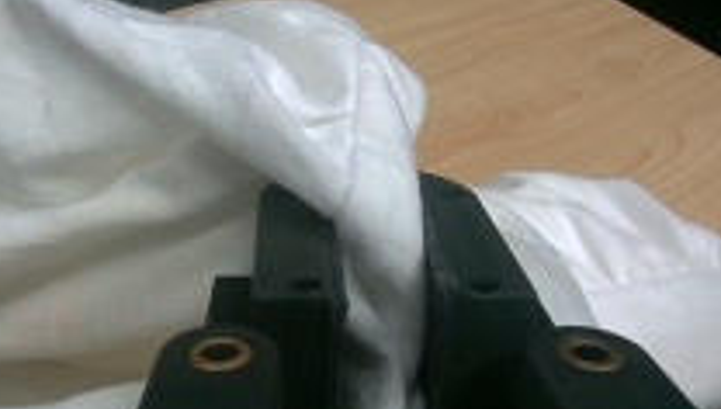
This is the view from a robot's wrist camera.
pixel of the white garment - (x=77, y=175)
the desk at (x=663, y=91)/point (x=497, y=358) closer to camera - point (x=497, y=358)
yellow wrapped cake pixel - not in frame
